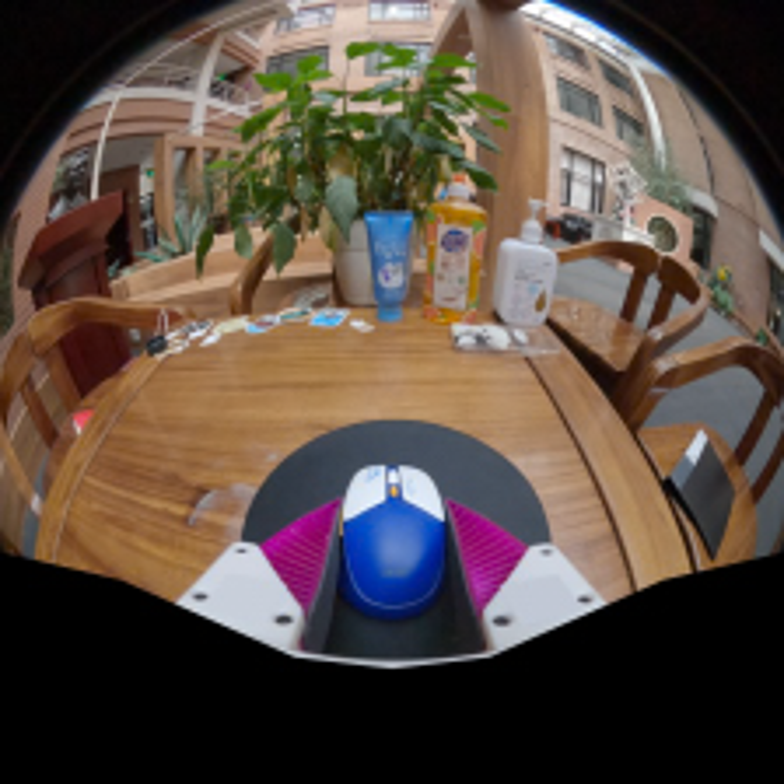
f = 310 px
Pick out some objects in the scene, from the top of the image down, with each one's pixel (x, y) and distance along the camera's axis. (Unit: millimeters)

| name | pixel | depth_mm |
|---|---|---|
| orange liquid bottle | [456, 229] | 352 |
| blue squeeze tube | [390, 232] | 369 |
| white pump bottle | [526, 267] | 382 |
| small paper sticker | [327, 316] | 461 |
| small paper sticker | [264, 323] | 446 |
| clear plastic packet | [533, 341] | 392 |
| wooden chair | [607, 344] | 751 |
| black round mouse pad | [460, 467] | 232 |
| blue and white computer mouse | [393, 516] | 140 |

